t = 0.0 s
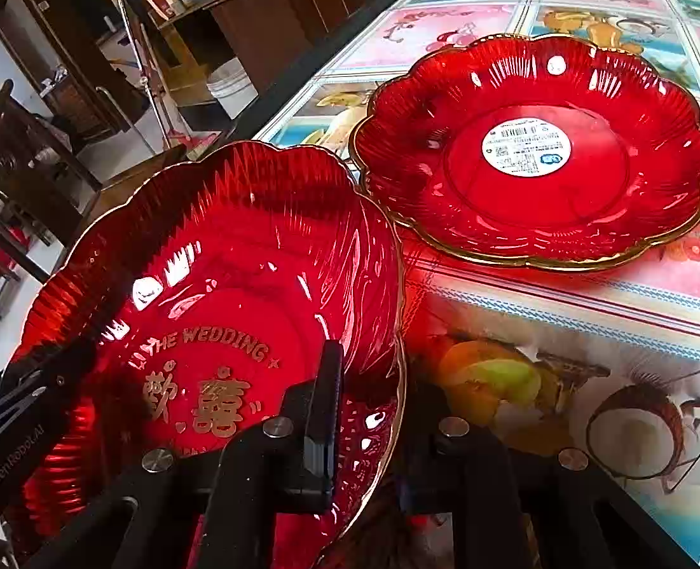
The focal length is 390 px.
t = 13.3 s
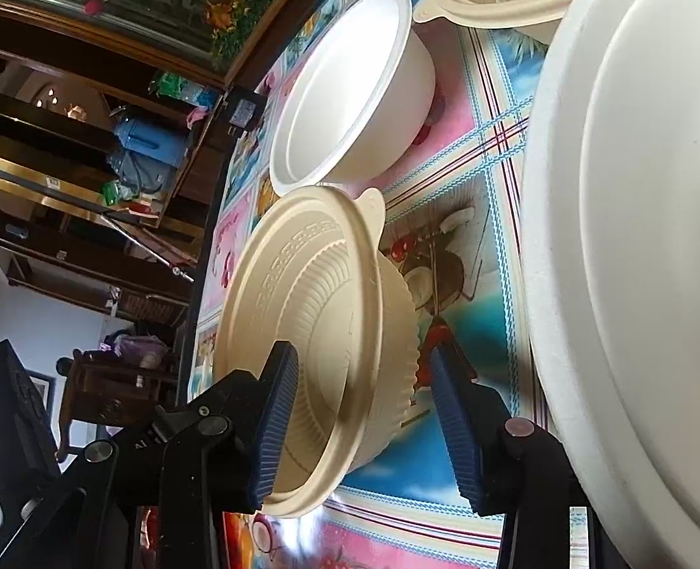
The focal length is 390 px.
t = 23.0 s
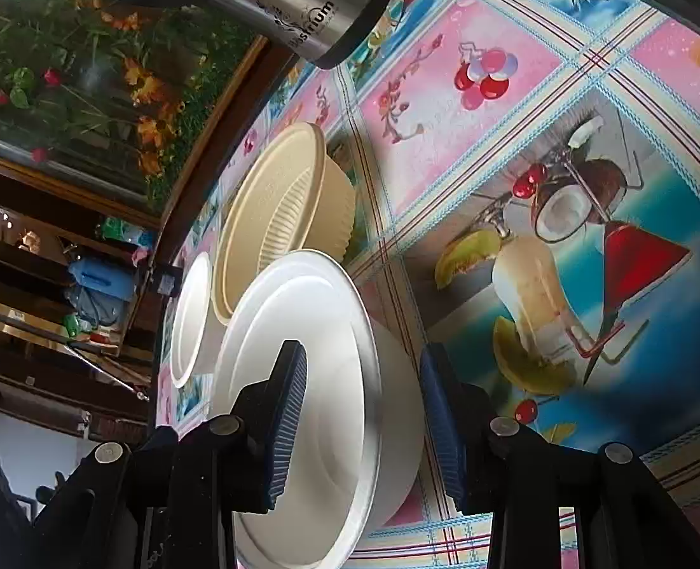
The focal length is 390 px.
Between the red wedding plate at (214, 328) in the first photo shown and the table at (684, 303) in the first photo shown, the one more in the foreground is the table.
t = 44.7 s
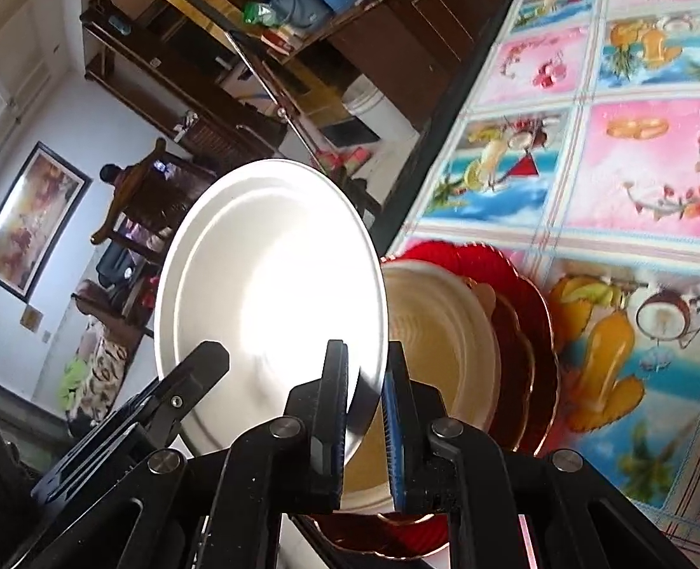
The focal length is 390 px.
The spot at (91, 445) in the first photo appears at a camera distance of 146 mm.
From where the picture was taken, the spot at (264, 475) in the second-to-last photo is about 70 mm away.
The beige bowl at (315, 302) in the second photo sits 220 mm from the camera.
